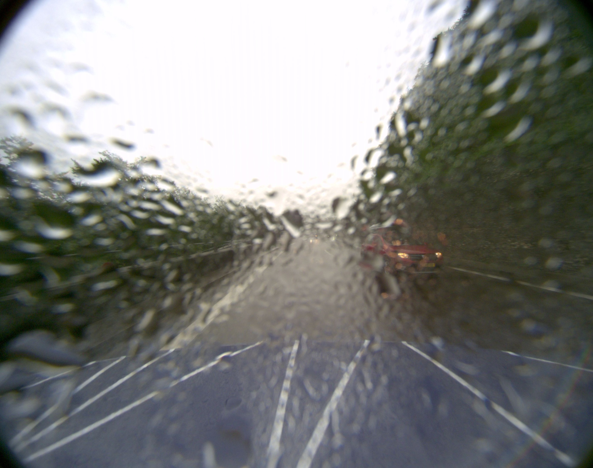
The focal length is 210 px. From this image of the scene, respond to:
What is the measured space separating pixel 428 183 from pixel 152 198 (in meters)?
33.6

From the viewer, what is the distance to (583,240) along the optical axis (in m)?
5.79

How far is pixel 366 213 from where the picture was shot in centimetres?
2944

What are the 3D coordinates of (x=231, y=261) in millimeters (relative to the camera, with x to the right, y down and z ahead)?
(-3194, 1235, 10060)

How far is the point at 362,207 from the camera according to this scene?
33072 millimetres

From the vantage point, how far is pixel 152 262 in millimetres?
27939

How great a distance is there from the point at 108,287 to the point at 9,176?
25.6 m

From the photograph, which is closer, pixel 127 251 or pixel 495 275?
pixel 495 275

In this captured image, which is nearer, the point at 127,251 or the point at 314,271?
the point at 314,271

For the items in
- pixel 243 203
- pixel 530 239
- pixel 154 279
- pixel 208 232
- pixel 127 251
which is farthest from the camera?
pixel 243 203

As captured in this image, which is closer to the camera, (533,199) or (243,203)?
(533,199)

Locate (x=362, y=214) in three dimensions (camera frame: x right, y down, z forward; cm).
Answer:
(989, -330, 3160)

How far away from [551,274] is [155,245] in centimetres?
3397

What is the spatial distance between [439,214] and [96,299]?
1505 cm

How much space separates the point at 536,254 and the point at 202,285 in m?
10.8

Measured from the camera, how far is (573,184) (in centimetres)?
631

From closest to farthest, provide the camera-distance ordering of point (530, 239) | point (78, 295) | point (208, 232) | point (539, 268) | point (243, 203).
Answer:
point (78, 295)
point (539, 268)
point (530, 239)
point (208, 232)
point (243, 203)

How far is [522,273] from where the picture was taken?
7.08m

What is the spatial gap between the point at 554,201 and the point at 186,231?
103 feet

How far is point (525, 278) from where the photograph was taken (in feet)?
21.9

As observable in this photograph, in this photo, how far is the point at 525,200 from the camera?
768 centimetres

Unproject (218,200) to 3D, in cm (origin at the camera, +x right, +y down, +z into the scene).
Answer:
(-2427, -1094, 6371)

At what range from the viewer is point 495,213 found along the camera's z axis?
8774 mm
